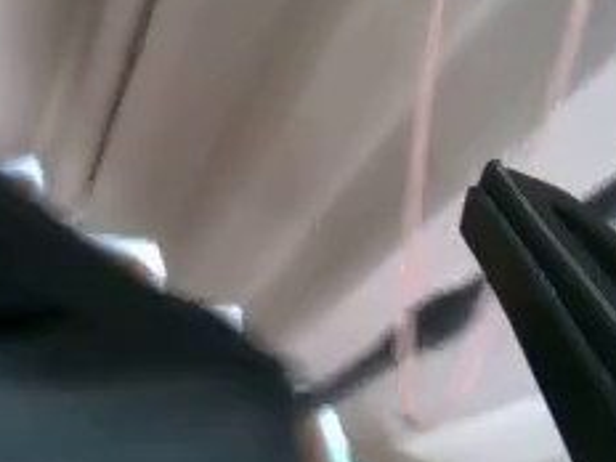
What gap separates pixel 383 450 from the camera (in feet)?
4.50

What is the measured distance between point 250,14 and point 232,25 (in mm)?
31

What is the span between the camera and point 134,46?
1055mm

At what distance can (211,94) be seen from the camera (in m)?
1.09

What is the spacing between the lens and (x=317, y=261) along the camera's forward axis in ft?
3.88

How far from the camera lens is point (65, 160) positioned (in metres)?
1.33

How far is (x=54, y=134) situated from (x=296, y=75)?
0.55m

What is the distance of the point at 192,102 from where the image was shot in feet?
3.65

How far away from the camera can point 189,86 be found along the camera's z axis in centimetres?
108.9

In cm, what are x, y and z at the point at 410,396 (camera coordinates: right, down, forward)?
(13.3, 23.2, 125.8)

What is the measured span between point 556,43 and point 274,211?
1.515ft

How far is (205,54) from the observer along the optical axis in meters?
1.03

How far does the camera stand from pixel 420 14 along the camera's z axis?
0.83m

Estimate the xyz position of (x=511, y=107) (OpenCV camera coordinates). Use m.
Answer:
(0.173, -0.110, 0.827)

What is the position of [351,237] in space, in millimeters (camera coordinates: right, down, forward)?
(47, 9, 1097)
